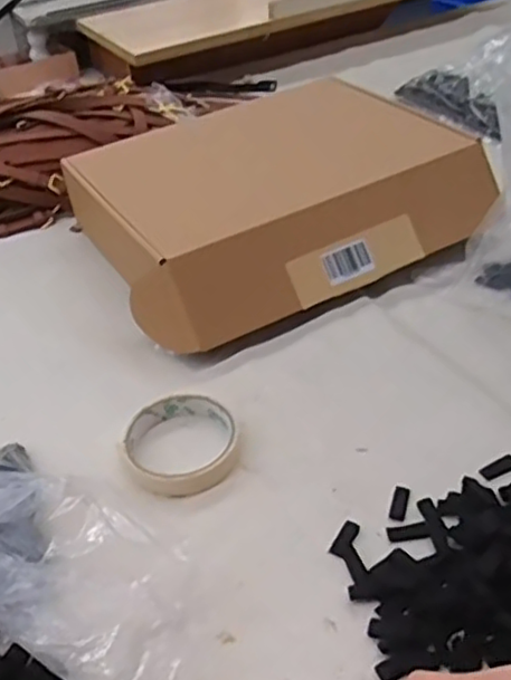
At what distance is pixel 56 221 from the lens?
32.19 inches

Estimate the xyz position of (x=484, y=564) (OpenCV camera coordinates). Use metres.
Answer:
(0.132, 0.129, 0.409)

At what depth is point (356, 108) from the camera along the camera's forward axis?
806 mm

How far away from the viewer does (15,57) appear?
54.36 inches

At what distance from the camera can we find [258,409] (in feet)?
1.812

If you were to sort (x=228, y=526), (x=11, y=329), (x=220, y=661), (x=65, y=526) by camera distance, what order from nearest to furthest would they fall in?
1. (x=65, y=526)
2. (x=220, y=661)
3. (x=228, y=526)
4. (x=11, y=329)

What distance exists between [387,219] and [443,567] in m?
0.356

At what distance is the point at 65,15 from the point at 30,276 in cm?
78.1

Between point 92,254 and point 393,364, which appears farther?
point 92,254

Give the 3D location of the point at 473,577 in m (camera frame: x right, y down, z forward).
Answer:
(0.124, 0.136, 0.404)

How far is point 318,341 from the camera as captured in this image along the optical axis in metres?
0.610

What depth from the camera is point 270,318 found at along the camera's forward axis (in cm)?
61.4

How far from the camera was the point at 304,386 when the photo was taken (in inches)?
22.62

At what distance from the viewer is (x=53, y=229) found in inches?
31.68

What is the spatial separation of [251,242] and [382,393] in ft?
0.568

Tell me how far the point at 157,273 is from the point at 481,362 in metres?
0.281

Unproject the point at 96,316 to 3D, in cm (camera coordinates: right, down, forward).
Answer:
(-15.7, -2.3, 68.6)

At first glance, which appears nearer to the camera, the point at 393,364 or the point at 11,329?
the point at 393,364

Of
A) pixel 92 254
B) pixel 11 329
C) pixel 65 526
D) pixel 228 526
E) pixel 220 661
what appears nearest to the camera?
pixel 65 526

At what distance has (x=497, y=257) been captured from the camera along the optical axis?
26.64 inches

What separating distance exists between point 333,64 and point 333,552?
44.68 inches

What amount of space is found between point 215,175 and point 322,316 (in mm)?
244

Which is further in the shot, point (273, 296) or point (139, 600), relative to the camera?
point (273, 296)
